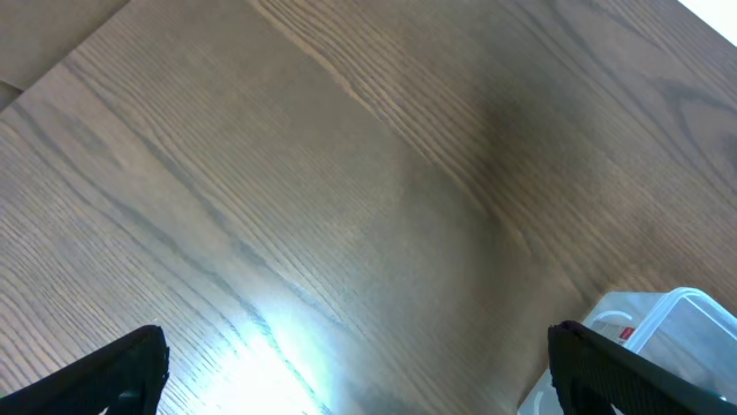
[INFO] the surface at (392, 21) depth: 42 centimetres
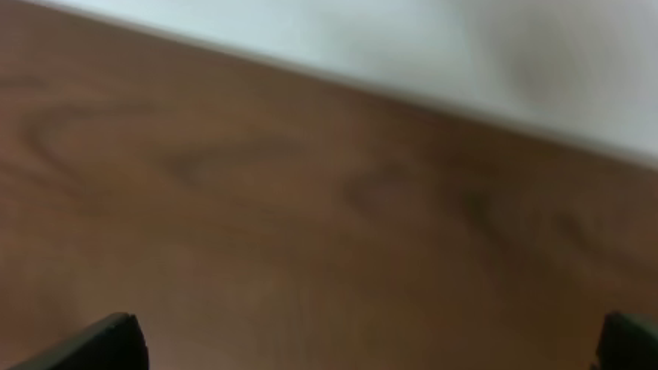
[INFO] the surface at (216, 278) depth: 34 centimetres
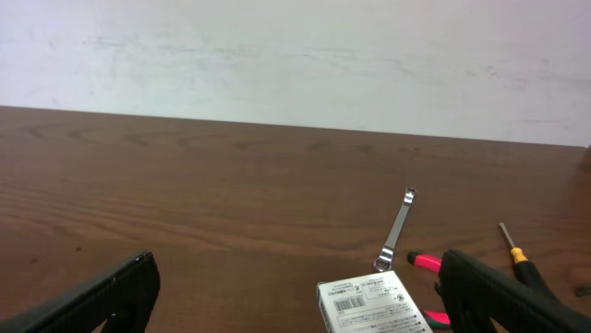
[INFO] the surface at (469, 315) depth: 8 centimetres
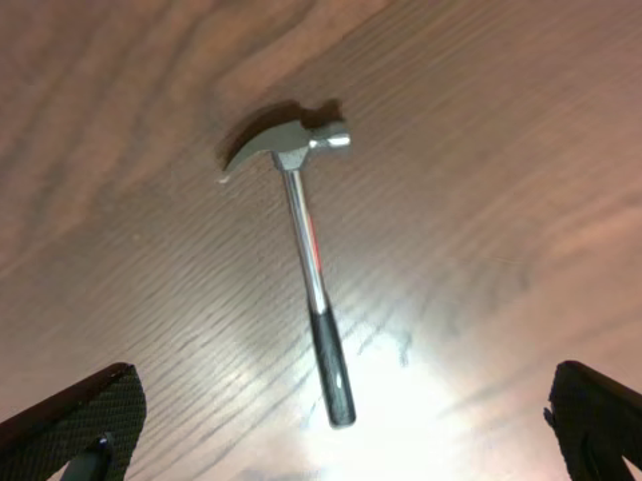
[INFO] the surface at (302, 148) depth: 21 centimetres
